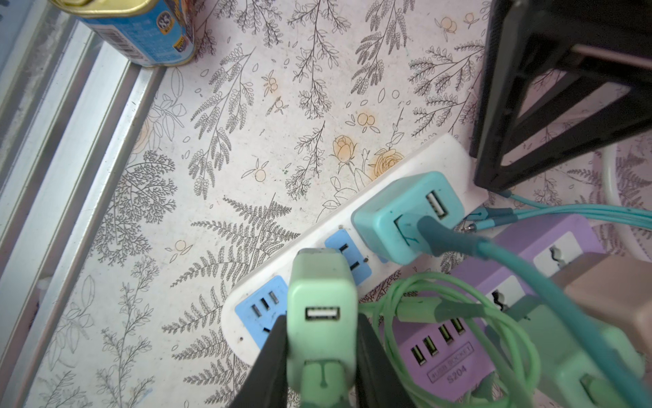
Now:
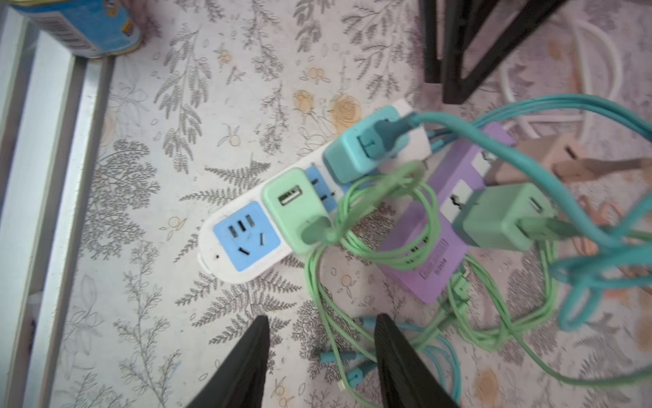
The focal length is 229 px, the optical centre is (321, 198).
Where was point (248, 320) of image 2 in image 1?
[227, 370]
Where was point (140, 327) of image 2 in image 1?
[124, 341]
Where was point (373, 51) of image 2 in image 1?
[439, 106]
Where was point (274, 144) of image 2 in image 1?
[300, 189]
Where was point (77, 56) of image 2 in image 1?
[133, 63]
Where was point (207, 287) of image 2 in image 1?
[196, 321]
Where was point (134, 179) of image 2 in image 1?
[154, 192]
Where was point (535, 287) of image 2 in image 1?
out of view
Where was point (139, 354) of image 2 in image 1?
[116, 368]
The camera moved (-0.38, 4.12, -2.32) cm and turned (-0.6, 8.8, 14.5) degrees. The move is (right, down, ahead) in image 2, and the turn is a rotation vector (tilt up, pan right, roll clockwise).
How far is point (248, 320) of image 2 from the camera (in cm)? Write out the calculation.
Match in image 1: (227, 370)
Lens distortion: small, but non-square pixels can throw off triangulation
Depth by eye ≈ 18.0 cm
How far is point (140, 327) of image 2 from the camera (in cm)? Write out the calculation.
Match in image 1: (124, 341)
Lens distortion: small, but non-square pixels can throw off triangulation
Depth by eye ≈ 16.4 cm
